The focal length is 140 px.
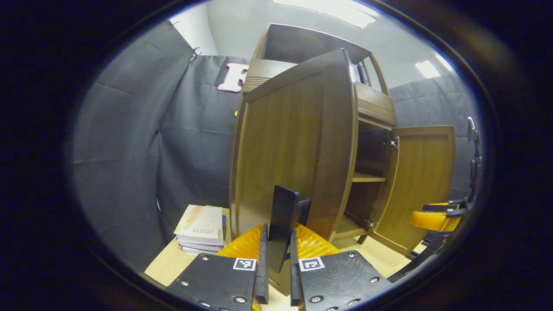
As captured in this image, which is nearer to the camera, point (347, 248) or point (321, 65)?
point (321, 65)

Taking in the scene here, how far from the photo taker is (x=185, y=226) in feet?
1.202

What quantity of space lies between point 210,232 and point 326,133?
0.506 metres

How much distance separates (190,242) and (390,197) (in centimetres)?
76.2

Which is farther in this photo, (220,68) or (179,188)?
(220,68)

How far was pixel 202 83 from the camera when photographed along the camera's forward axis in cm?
78.5

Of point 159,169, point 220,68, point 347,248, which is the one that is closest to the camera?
point 347,248

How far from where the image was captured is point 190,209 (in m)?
0.517

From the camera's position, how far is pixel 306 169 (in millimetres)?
148

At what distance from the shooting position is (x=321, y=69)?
0.425 ft

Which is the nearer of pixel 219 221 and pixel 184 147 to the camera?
pixel 219 221

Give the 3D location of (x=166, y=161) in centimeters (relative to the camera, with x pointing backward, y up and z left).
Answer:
(-68.5, -2.8, 69.9)

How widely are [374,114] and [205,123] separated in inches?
36.05

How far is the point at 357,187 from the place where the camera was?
0.617 m

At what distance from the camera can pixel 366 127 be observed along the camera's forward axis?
0.480 m

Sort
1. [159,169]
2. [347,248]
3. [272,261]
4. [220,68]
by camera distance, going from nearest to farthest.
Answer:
[272,261] < [347,248] < [159,169] < [220,68]

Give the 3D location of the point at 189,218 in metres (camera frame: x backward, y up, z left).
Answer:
(-0.433, -0.285, 0.355)

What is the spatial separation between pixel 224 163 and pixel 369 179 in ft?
2.574

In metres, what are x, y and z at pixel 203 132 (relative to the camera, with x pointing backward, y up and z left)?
(-0.790, 0.180, 0.461)

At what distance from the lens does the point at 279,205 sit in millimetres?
121

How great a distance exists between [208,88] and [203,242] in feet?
3.429

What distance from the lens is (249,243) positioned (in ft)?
0.300

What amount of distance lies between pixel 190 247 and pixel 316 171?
0.538m
